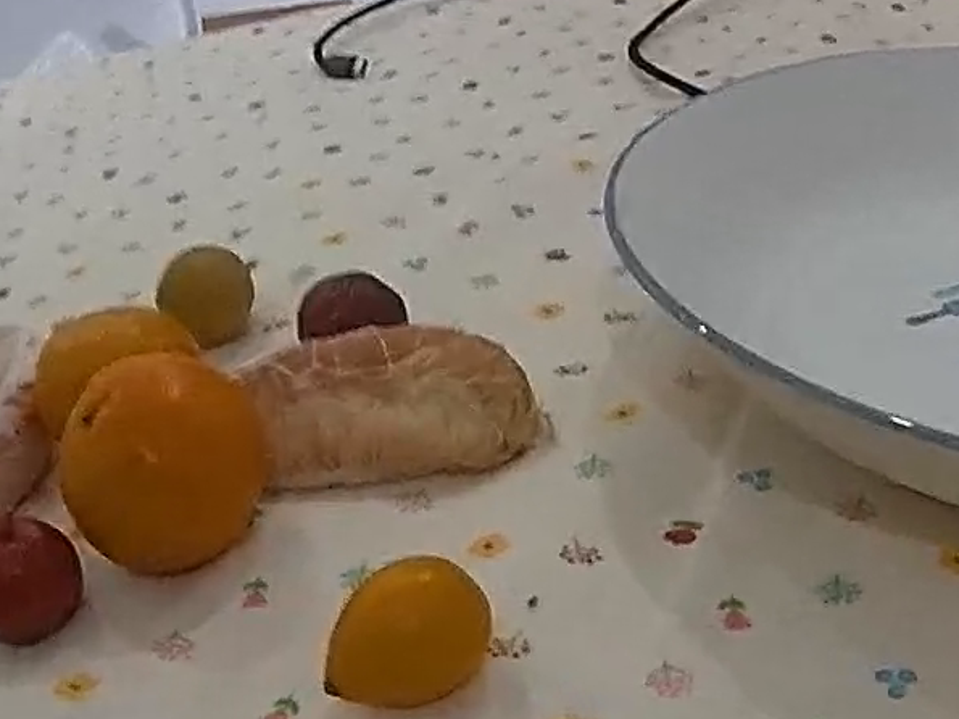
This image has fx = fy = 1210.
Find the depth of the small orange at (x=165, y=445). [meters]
0.218 meters
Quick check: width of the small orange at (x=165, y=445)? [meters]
0.039 meters
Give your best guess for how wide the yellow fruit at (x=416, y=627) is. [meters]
0.024 meters
